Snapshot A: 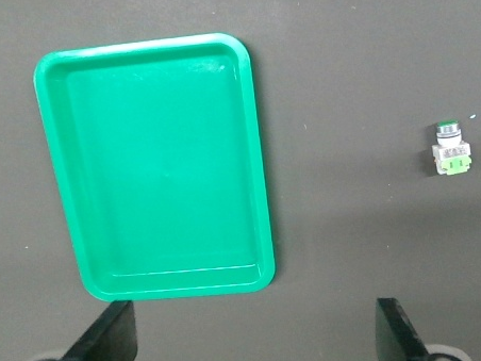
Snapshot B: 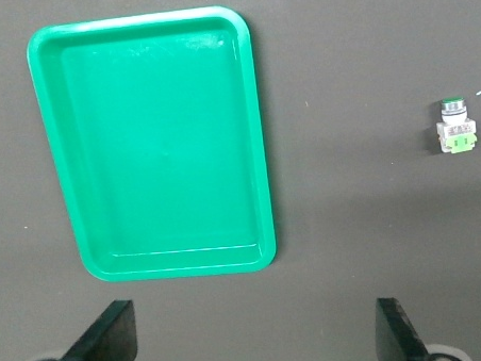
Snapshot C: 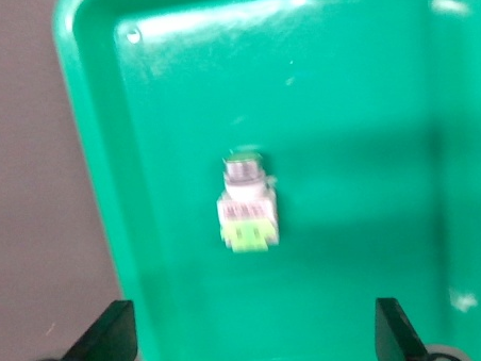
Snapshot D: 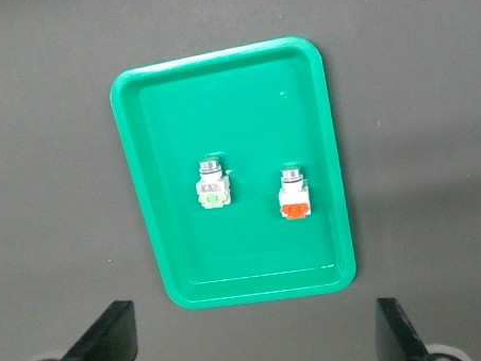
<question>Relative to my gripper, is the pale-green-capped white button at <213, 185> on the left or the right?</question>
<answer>To center on the pale-green-capped white button at <213, 185>, the arm must translate left.</answer>
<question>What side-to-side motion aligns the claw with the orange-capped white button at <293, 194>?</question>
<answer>Compared with the fingertips, the orange-capped white button at <293, 194> sits off to the side by 22 mm right.</answer>
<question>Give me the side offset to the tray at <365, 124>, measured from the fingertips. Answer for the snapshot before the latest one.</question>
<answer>The off-center distance of the tray at <365, 124> from the gripper centerline is 67 mm right.</answer>
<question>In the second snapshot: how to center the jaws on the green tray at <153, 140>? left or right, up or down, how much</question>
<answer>In its own frame, the gripper should go toward the green tray at <153, 140> by 156 mm left and 69 mm up.</answer>
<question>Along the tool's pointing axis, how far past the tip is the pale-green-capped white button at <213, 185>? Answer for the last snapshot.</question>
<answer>Along where the gripper points, the separation between its tips and the pale-green-capped white button at <213, 185> is 359 mm.</answer>
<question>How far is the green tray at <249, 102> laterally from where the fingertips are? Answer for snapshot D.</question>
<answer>The left/right gap between the gripper fingers and the green tray at <249, 102> measures 32 mm left.</answer>
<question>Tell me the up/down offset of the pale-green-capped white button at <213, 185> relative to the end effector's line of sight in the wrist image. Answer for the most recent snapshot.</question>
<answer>For the arm to point straight at the pale-green-capped white button at <213, 185>, its up/down shift in the gripper's own frame is 12 mm up.</answer>
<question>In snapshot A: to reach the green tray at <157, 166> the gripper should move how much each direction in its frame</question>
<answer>Along the gripper's own axes, the green tray at <157, 166> is offset from the fingertips by 154 mm left, 34 mm up and 379 mm forward.</answer>
